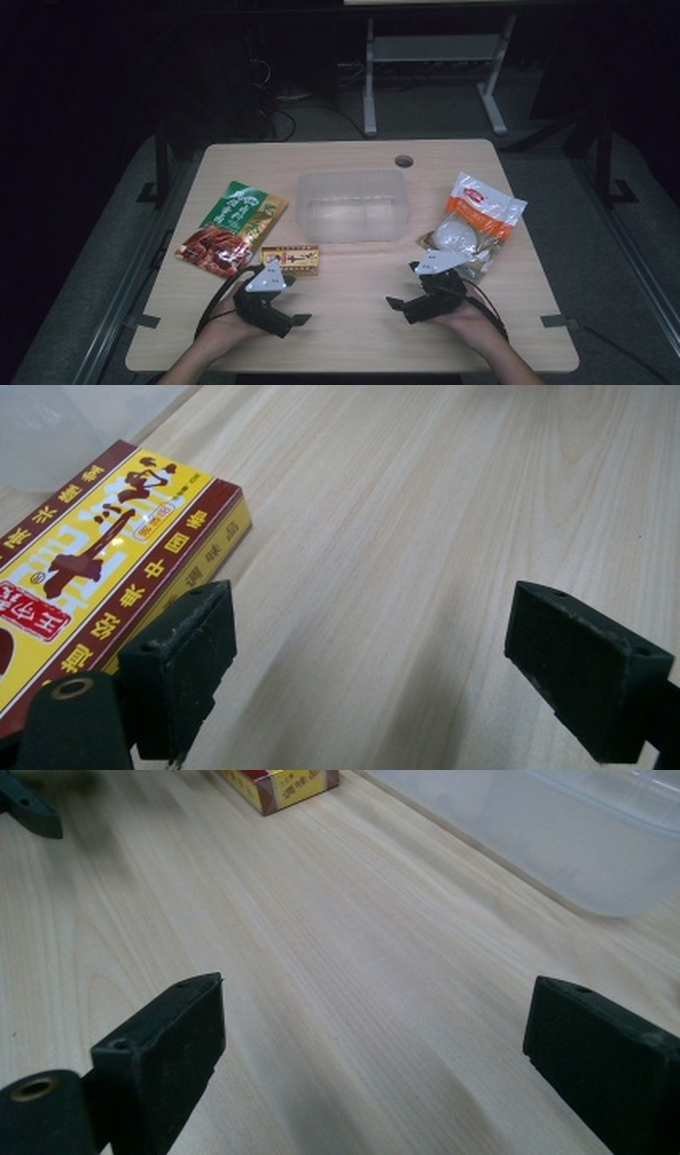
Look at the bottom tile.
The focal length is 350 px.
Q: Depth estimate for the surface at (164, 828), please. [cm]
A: approx. 21.6 cm
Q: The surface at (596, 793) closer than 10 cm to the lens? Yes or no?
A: no
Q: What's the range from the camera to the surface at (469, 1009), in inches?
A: approx. 5.5 in
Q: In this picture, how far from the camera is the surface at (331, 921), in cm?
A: approx. 16.8 cm
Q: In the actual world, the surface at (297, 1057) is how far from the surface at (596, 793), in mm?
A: approx. 242 mm
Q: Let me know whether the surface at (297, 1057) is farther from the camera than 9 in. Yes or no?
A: no
